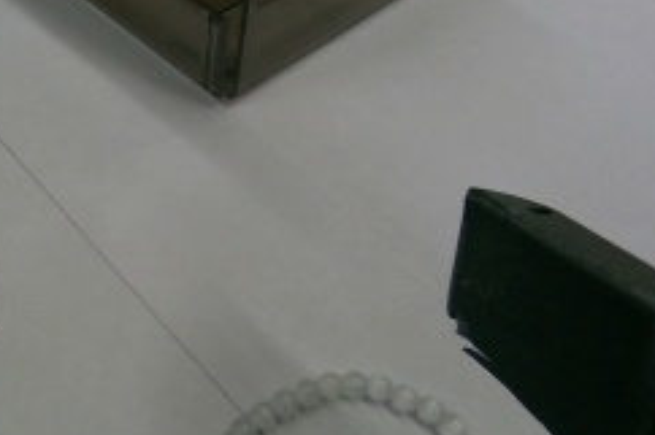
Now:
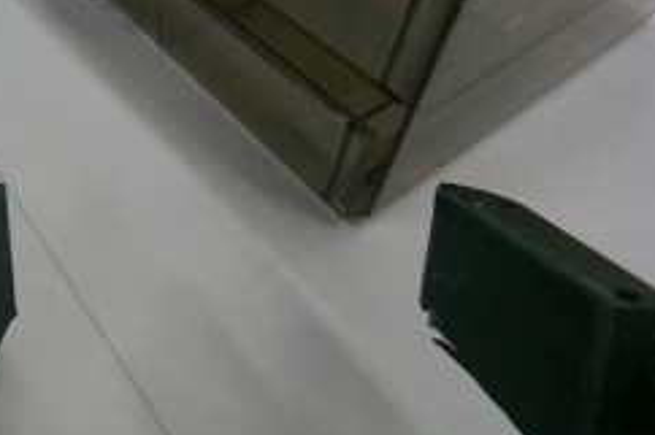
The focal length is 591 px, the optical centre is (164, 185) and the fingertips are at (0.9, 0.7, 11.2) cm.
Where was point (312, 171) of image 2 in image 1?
[195, 69]
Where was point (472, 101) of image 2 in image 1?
[299, 4]
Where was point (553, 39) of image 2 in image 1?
out of view
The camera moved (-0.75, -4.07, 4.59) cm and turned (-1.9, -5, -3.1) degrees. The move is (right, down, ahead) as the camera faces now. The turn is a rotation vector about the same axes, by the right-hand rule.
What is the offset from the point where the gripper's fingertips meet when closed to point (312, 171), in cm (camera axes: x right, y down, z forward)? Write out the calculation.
Same point in image 1: (195, 69)
Lens distortion: small
Corrected for the turn = (195, 69) rotated by (1.9, 5, 3.1) degrees = (254, 51)
Parallax in y = 51 - 171 = -120 px
Pixels from centre = 51 - 185 = -134 px
Depth = (focal length * move down - pixels from centre * move ahead) / parallax = (591 * (-4.07) - (-134) * 4.59) / (-120) = (-2405.37 - (-615.06)) / (-120) = -1790.31 / (-120) = 14.9 cm
Right of the camera = (x - centre x) * depth / focal length = (312 - 164) * 14.9 / 591 = 3.7 cm
Down from the camera = (y - centre y) * depth / focal length = (171 - 185) * 14.9 / 591 = -0.4 cm
From the fingertips = (right, down, depth) - fingertips = (3.7, -0.4, 14.9) - (0.9, 0.7, 11.2) = (2.8, -1.1, 3.7) cm
Is that point where the fingertips would close? no
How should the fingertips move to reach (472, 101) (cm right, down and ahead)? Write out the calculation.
Same point in image 1: (299, 4)
Lens distortion: small
Corrected for the turn = (299, 4) rotated by (1.9, 5, 3.1) degrees = (367, -13)
Parallax in y = -13 - 101 = -114 px
Pixels from centre = -13 - 185 = -198 px
Depth = (focal length * move down - pixels from centre * move ahead) / parallax = (591 * (-4.07) - (-198) * 4.59) / (-114) = (-2405.37 - (-908.82)) / (-114) = -1496.55 / (-114) = 13.1 cm
Right of the camera = (x - centre x) * depth / focal length = (472 - 164) * 13.1 / 591 = 6.8 cm
Down from the camera = (y - centre y) * depth / focal length = (101 - 185) * 13.1 / 591 = -1.9 cm
From the fingertips = (right, down, depth) - fingertips = (6.8, -1.9, 13.1) - (0.9, 0.7, 11.2) = (5.9, -2.6, 1.9) cm
Is that point where the fingertips would close? no
